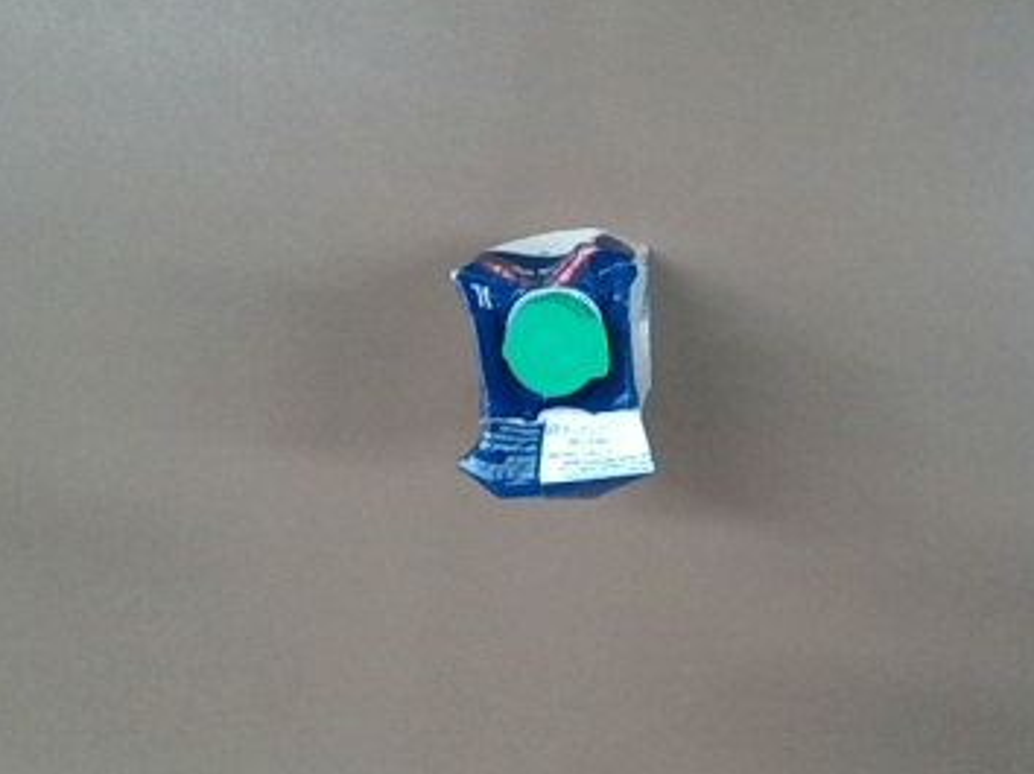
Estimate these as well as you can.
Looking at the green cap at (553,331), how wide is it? 1.3 in
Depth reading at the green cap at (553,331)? 13.9 in
